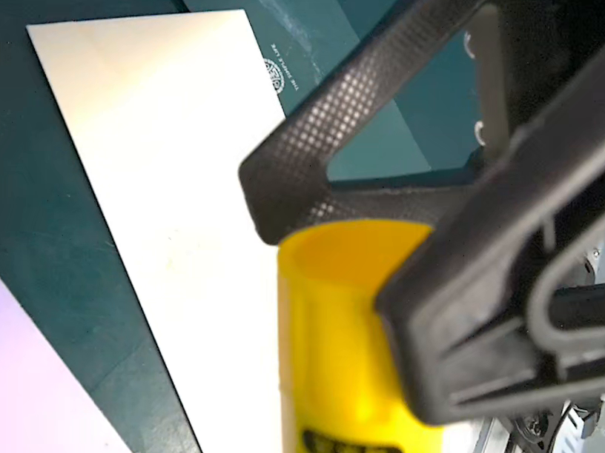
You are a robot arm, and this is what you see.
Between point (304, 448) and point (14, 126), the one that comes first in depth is point (304, 448).
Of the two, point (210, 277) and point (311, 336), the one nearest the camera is point (311, 336).
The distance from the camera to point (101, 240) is 9 inches.
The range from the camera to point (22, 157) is 8 inches.
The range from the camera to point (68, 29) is 9 inches.
